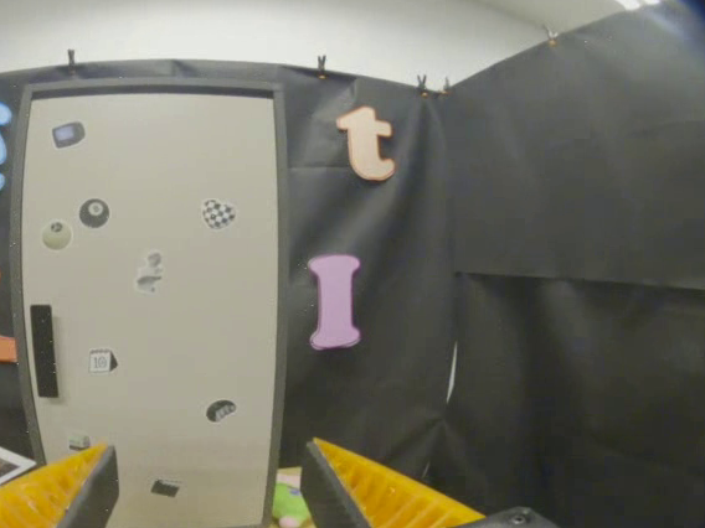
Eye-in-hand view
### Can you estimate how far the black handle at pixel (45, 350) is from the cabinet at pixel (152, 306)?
about 17.1 cm

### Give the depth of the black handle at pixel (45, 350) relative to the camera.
about 41.8 cm

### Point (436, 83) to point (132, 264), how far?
about 141.6 cm

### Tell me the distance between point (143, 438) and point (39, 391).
about 17.7 cm

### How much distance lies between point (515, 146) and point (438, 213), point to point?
about 39.9 cm

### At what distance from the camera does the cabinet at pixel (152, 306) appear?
about 48.9 cm

